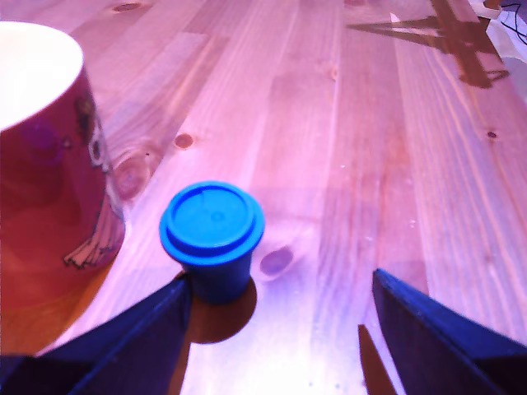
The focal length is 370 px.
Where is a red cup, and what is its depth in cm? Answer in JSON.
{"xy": [61, 210], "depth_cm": 12.4}
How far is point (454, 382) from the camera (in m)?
0.08
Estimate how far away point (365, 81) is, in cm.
27.8
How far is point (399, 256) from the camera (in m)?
0.17
